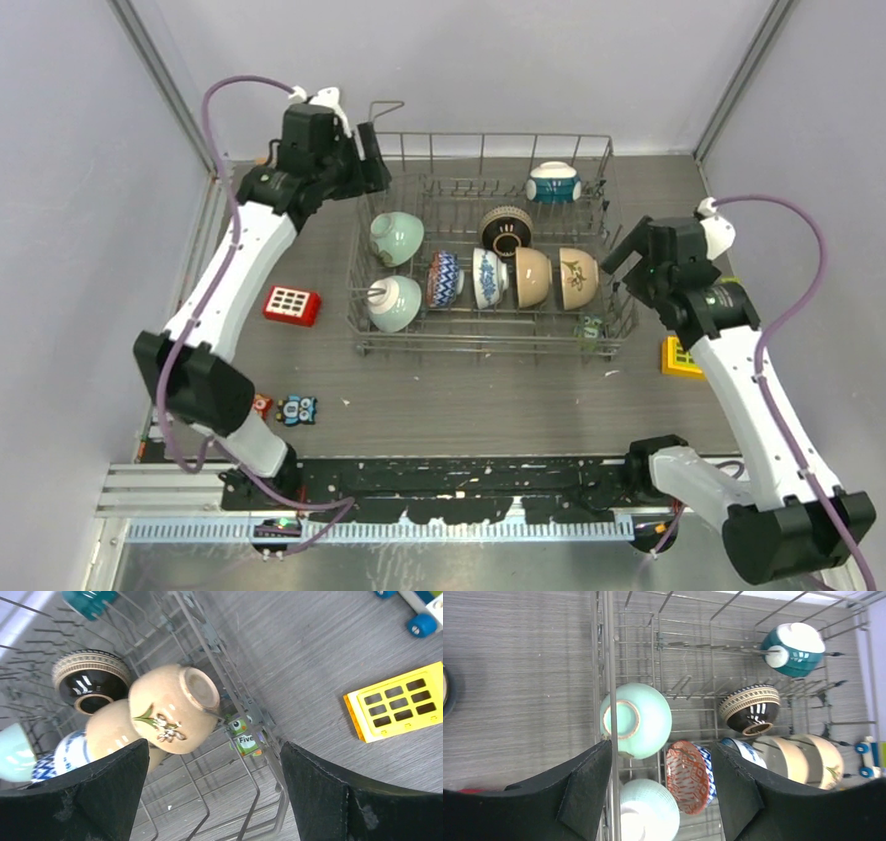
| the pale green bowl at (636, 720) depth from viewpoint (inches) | 11.8 |
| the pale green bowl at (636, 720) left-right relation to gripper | left |
